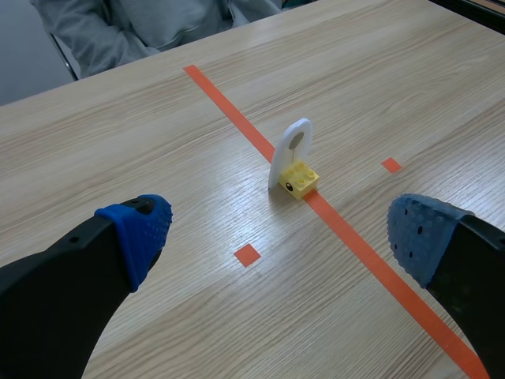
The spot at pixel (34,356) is 229mm above the table.
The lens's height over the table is 301mm.
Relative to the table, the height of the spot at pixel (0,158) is 0mm.
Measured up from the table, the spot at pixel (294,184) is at 20mm.
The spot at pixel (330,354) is 0mm above the table.
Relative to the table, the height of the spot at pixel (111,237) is 223mm.
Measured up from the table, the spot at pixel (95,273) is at 223mm.
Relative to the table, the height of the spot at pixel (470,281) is 220mm.
